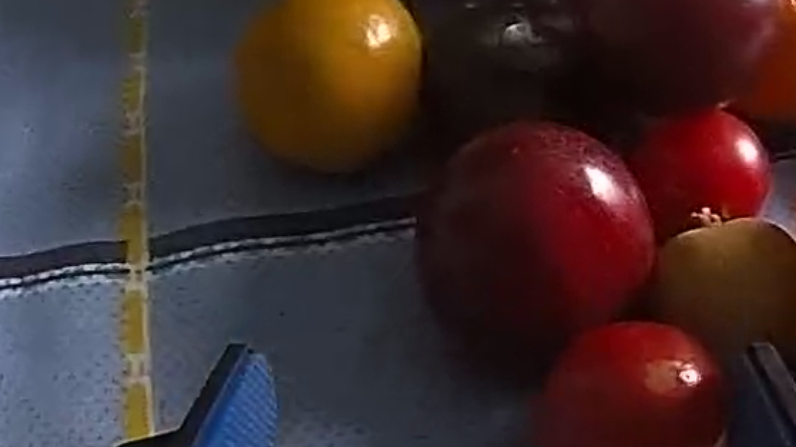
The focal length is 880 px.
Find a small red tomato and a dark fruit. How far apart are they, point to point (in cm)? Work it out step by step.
Small red tomato: pixel (634, 397), depth ≈ 11.5 cm
Dark fruit: pixel (531, 231), depth ≈ 13.0 cm
Gap in the image plane ≈ 2.6 cm
Depth gap = 13.0 − 11.5 = 1.5 cm
Distance = √(gap in the image plane² + depth gap²) = √(2.6² + 1.5²) = 3.0 cm
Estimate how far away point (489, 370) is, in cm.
14.9
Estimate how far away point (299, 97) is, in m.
0.155
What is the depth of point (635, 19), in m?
0.148
